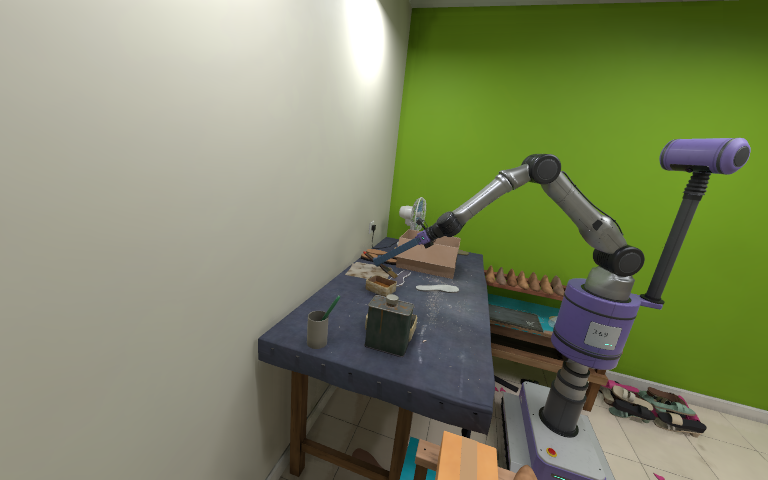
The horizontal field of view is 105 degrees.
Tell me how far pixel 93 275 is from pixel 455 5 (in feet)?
8.188

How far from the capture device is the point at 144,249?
64.6cm

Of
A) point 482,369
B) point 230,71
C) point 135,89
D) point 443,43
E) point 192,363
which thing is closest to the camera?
point 135,89

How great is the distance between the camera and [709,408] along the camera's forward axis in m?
2.193

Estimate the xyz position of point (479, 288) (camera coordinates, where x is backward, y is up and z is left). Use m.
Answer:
(-1.696, -0.279, -0.549)

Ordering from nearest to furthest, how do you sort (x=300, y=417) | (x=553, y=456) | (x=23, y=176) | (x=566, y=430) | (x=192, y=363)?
(x=23, y=176)
(x=192, y=363)
(x=300, y=417)
(x=553, y=456)
(x=566, y=430)

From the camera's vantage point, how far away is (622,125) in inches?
77.07

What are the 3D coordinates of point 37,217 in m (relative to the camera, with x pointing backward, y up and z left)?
(-0.477, 0.036, 0.560)

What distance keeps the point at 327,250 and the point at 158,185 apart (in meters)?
0.918

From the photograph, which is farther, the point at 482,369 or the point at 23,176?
the point at 482,369

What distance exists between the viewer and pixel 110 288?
59.6cm

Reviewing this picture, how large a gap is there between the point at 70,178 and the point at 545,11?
8.381 feet

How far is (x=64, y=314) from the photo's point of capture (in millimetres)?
533

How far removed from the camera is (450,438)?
79.8 cm

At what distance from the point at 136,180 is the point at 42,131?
15.3 cm

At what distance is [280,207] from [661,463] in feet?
8.345

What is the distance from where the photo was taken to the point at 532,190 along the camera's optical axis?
2208 mm

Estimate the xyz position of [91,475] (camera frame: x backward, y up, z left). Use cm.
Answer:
(-62.6, -49.9, 62.0)

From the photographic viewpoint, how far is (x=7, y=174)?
1.437ft

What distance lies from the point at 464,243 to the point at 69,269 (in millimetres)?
2283

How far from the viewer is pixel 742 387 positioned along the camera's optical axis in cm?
211.1

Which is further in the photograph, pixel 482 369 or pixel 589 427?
pixel 589 427

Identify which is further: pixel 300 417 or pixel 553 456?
pixel 553 456
